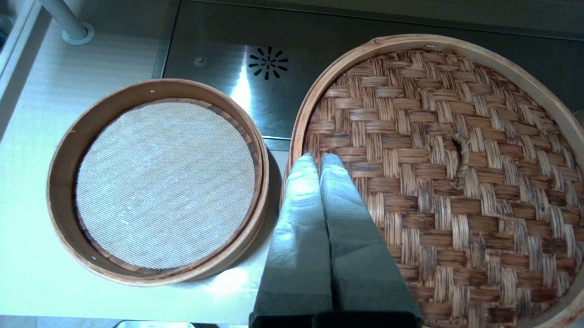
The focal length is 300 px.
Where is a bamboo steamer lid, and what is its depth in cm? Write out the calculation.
Location: (157, 187)
Edges: (48, 182), (267, 182)
Size in the image = 267 - 48 = 219 px
True size ≈ 26.5 cm
Depth = focal length × true size / size in the image = 300 × 26.5 / 219 = 36.3 cm
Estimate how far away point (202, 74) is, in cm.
54.5
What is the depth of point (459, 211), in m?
0.22
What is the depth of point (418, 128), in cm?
24.0
